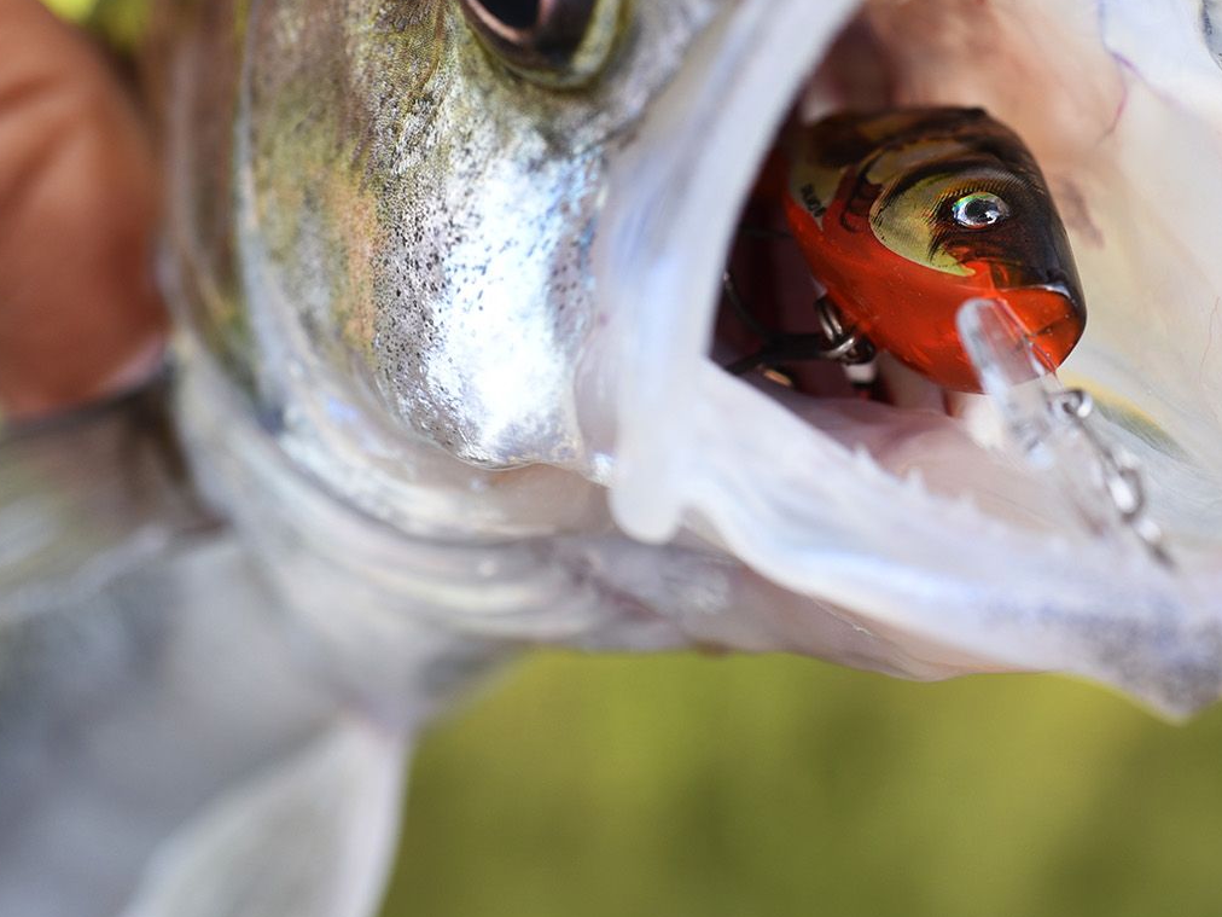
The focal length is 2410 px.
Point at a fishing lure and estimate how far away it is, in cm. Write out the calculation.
Location: (929, 233)
Opposite edges: (787, 140), (1082, 334)
Apparent span = √((1082 - 787)² + (334 - 140)²) = 353 px
Physical span ≈ 2.0 cm
Depth = focal length · physical span / apparent span = 2410 · 2.0 / 353 = 13.7 cm
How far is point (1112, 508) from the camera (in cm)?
12.4
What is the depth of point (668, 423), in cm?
12.8
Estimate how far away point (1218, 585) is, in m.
0.119
